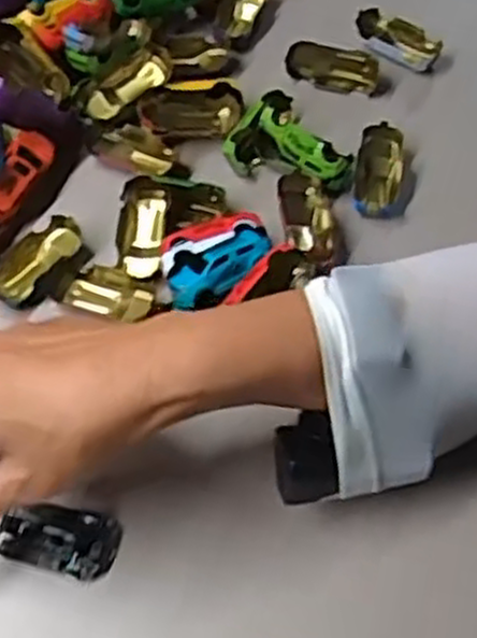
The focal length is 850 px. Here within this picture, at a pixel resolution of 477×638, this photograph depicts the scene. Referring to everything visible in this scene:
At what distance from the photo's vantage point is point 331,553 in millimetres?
417

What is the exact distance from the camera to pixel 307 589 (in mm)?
415

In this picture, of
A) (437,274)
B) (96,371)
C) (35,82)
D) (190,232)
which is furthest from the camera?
(35,82)

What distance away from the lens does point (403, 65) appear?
577 millimetres

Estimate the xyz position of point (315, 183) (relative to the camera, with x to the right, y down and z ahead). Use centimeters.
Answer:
(4.7, -8.3, 51.5)

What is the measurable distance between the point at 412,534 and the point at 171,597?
11.9 cm

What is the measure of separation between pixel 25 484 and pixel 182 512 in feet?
0.322

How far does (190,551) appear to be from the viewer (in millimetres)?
427

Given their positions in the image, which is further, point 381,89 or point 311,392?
point 381,89

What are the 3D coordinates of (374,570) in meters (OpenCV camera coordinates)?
(0.064, 0.118, 0.412)

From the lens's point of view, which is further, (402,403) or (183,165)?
(183,165)

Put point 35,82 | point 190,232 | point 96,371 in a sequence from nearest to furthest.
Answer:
point 96,371
point 190,232
point 35,82

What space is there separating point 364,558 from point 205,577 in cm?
7.7

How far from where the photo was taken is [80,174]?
548mm

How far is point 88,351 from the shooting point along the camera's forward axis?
367 mm

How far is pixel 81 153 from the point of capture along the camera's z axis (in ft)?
1.812

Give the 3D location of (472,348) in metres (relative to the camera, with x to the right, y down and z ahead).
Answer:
(0.108, 0.013, 0.391)

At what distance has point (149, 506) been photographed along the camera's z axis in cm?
43.9

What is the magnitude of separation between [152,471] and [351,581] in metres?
0.113

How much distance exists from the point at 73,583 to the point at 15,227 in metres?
0.219

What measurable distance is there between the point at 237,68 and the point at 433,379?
31.1 cm

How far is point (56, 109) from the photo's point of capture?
0.533 meters

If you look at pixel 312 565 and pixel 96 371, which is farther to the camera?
pixel 312 565
